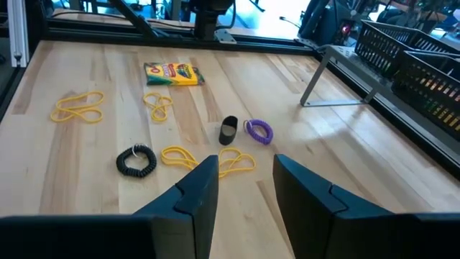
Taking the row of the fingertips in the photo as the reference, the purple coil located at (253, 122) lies above it.
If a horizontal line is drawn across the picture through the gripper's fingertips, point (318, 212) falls below it.
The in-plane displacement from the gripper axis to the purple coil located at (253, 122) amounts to 32 mm right and 81 mm down.
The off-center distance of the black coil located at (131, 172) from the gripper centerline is 132 mm left.
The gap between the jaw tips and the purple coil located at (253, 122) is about 310 mm.
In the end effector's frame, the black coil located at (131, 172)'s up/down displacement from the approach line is 99 mm down.
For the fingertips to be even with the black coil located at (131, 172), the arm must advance 159 mm.
